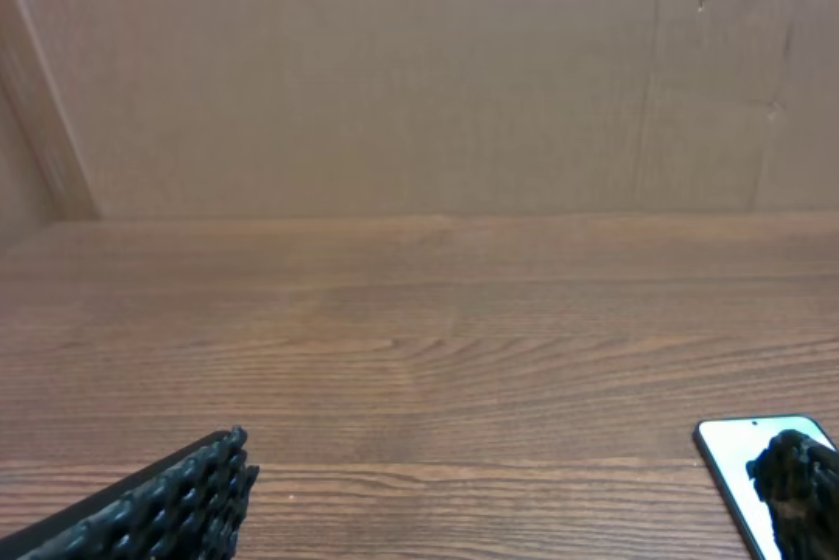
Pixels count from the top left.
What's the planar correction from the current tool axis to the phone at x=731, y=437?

The gripper should go 14.7 cm right and 14.7 cm down.

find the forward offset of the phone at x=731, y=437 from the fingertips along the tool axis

16.1 cm.

